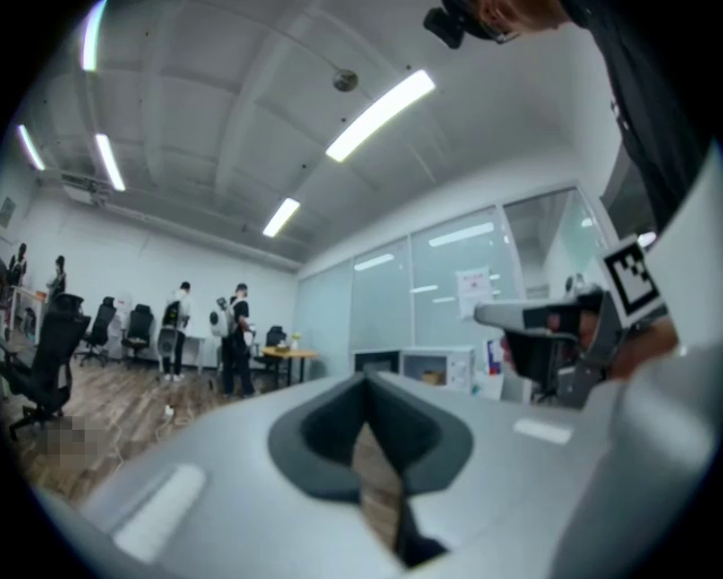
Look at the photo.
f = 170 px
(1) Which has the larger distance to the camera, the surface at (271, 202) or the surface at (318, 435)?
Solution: The surface at (271, 202)
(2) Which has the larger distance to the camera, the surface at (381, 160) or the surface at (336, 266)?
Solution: The surface at (336, 266)
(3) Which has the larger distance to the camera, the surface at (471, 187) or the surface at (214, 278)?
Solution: The surface at (214, 278)
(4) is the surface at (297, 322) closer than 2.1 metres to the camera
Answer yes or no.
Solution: No
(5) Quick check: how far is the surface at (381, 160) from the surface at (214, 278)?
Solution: Approx. 3.86 metres
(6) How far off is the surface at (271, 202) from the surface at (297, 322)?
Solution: Approx. 2.69 metres
